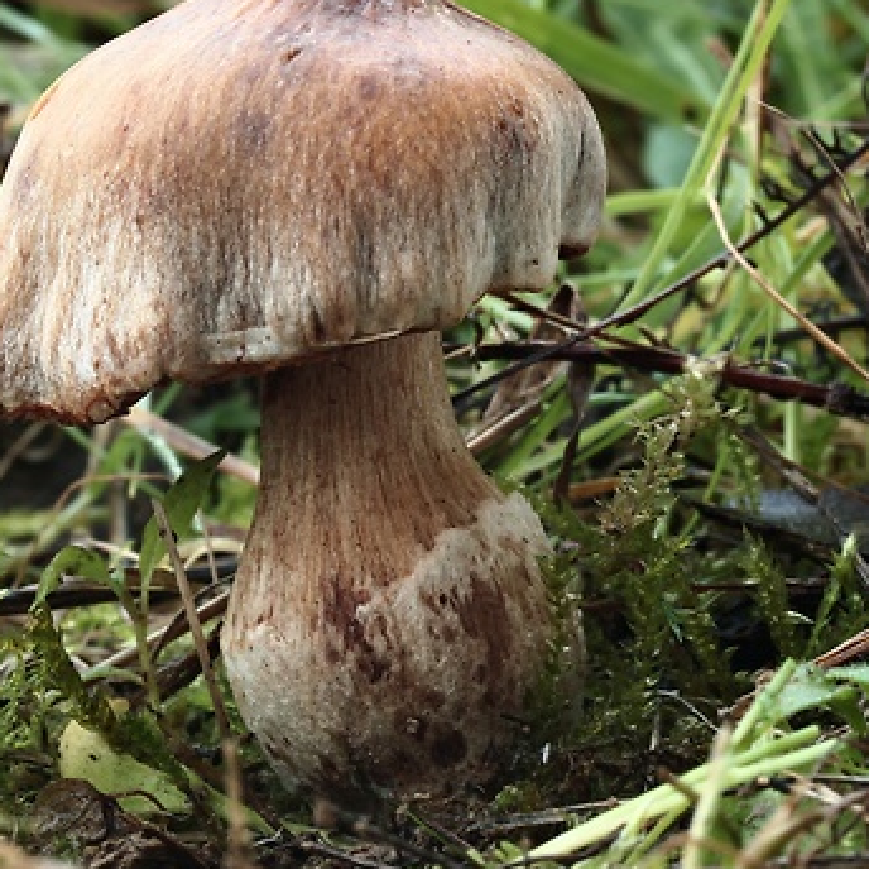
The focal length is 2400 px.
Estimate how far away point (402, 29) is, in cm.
21.7
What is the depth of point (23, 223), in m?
0.220
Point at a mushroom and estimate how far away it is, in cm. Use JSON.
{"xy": [324, 291], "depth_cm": 20.3}
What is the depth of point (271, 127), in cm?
20.7
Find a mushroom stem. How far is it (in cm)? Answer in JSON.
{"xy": [390, 587], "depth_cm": 23.2}
